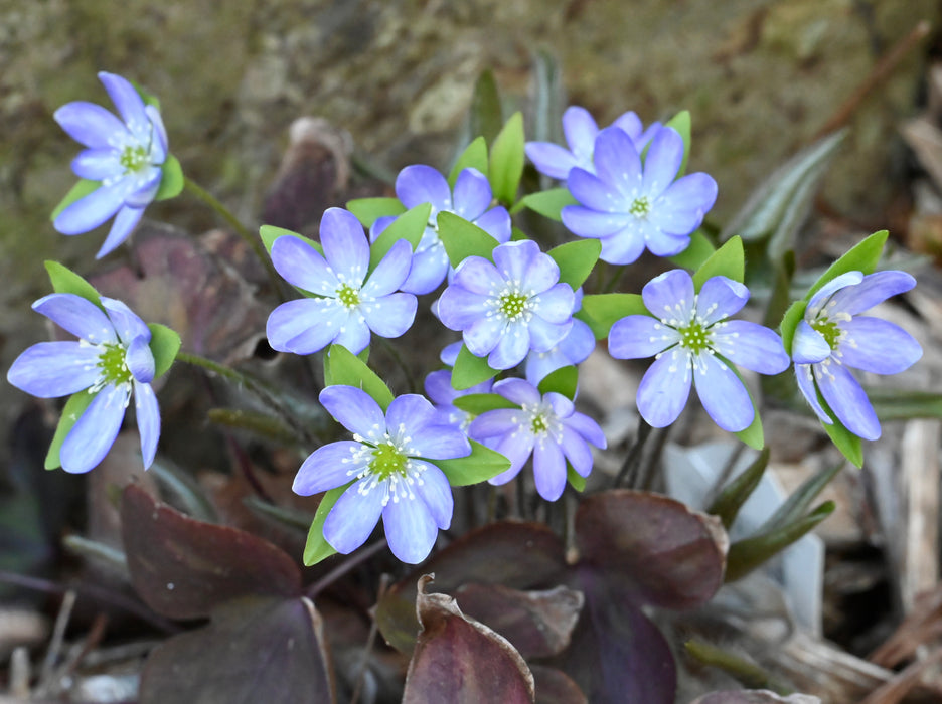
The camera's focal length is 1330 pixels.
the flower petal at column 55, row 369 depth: 17 centimetres
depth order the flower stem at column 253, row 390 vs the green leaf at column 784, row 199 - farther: the green leaf
